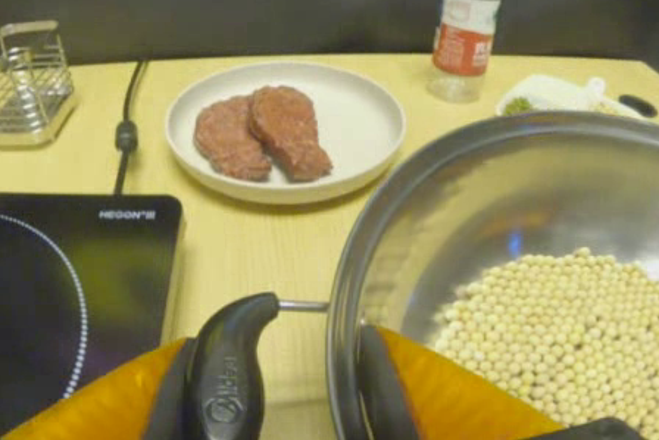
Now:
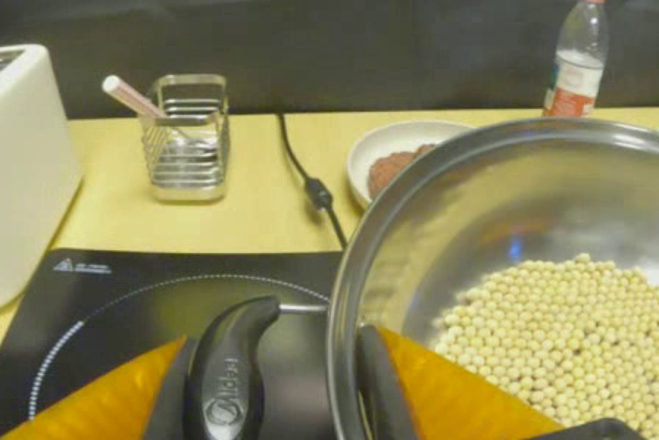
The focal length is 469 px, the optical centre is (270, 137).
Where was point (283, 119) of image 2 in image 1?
[144, 66]
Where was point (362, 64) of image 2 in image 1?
[229, 9]
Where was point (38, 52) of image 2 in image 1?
out of view
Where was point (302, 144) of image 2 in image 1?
[151, 89]
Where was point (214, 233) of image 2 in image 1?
[28, 180]
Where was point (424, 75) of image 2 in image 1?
[301, 20]
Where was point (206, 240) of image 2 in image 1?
[18, 187]
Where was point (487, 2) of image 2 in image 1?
out of view
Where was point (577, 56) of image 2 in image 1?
out of view
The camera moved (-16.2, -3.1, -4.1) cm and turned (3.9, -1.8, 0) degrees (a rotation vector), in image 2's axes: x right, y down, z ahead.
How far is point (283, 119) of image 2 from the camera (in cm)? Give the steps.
In image 1: (144, 66)
Lens distortion: too large to triangulate
Estimated depth: about 63.2 cm
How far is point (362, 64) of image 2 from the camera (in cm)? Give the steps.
In image 1: (229, 9)
Lens distortion: too large to triangulate
Estimated depth: about 63.5 cm
